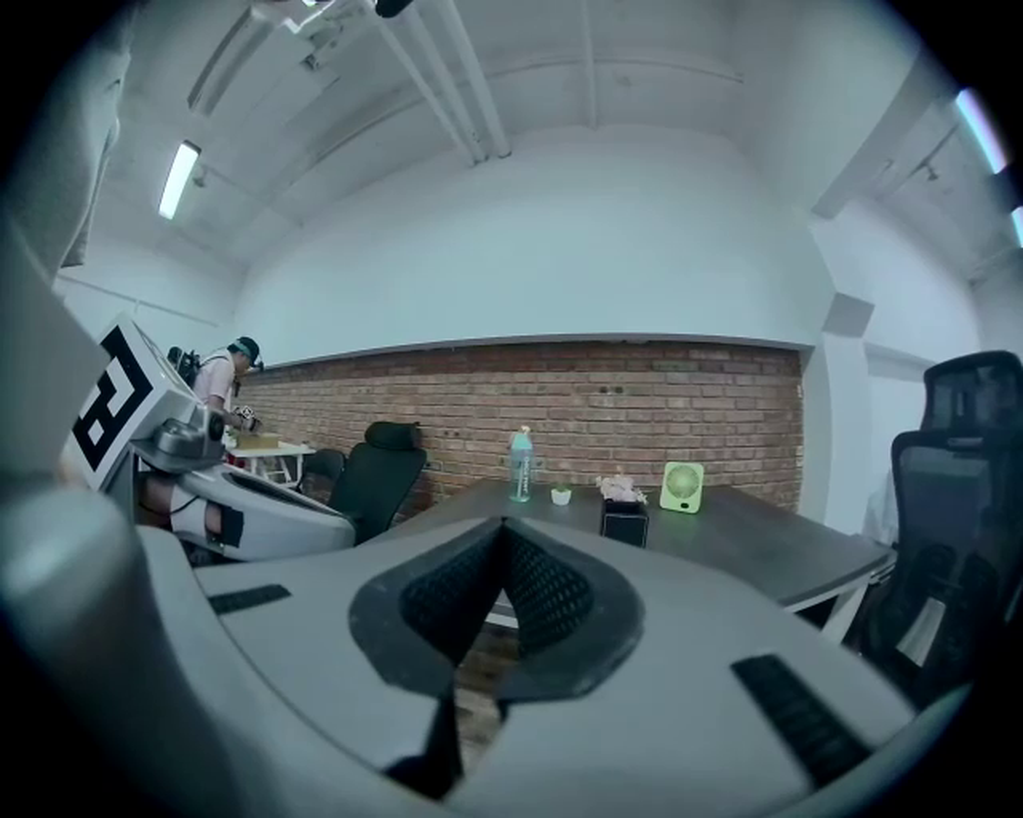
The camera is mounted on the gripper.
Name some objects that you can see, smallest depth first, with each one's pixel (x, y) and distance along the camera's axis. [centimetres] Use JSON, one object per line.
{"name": "black tissue box", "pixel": [627, 523], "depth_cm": 40.9}
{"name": "small potted plant", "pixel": [624, 518], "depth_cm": 41.3}
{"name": "green square fan", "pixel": [681, 489], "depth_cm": 69.5}
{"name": "small potted plant", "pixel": [561, 492], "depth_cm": 81.4}
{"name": "black office chair", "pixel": [379, 473], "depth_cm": 107.8}
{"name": "black office chair", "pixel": [323, 468], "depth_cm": 138.4}

